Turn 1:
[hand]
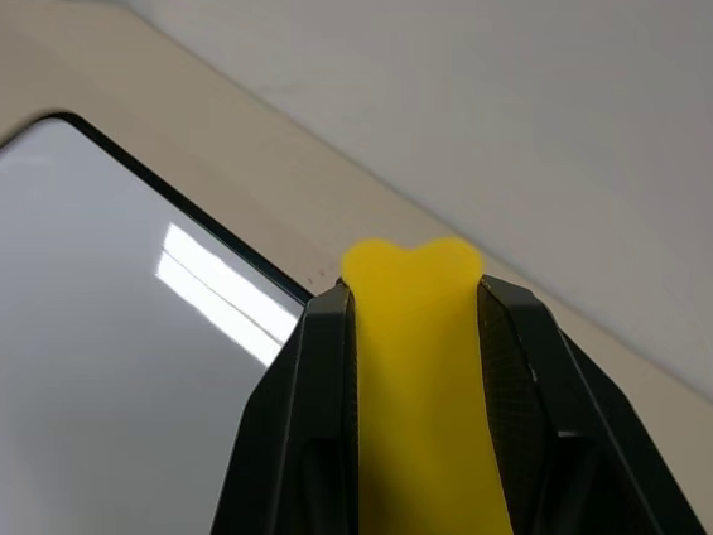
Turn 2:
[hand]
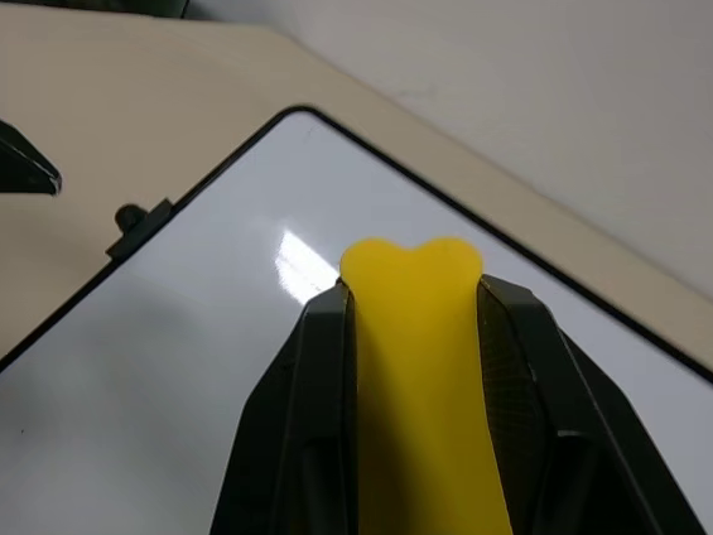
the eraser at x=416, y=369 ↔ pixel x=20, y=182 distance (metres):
0.136
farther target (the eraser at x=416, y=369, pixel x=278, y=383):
eraser at x=416, y=369
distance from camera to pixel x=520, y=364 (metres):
0.071
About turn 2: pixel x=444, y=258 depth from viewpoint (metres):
0.103
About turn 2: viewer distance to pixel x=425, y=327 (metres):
0.097
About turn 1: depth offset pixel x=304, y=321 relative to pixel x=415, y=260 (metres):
-0.021
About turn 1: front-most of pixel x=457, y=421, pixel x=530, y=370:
pixel x=530, y=370
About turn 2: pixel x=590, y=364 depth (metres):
0.070
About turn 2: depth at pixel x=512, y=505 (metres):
0.074
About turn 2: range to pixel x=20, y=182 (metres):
0.152
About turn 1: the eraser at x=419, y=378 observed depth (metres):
0.093
